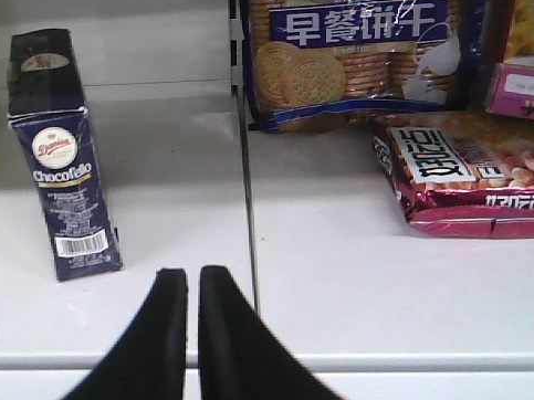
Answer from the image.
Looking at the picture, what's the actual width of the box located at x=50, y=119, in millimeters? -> approx. 37 millimeters
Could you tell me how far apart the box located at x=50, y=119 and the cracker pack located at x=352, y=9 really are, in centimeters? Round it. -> approx. 27 centimeters
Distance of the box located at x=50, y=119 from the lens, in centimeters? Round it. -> approx. 29 centimeters
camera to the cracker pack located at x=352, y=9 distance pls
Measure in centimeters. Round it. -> approx. 44 centimeters
